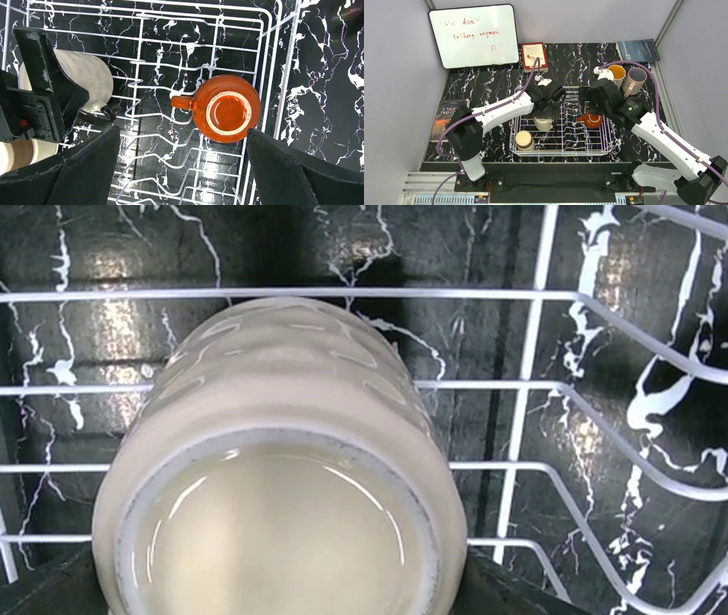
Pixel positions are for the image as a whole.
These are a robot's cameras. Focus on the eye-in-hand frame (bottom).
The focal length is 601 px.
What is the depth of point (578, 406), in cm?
21.9
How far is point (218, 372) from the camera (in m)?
0.131
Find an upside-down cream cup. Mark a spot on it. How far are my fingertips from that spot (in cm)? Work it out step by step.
Where the fingertips would meet: pixel (283, 555), depth ≈ 14.9 cm
Upside-down cream cup: pixel (281, 549), depth ≈ 13.0 cm
Forward = object depth − fingertip depth = 13.0 − 14.9 = -1.9 cm
Right of the fingertips ≈ 0.0 cm
Down from the fingertips ≈ -0.4 cm
Total distance = √(forward² + right² + down²) = √((-1.9)² + 0.0² + (-0.4)²) = 1.9 cm
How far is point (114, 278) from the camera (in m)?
0.205
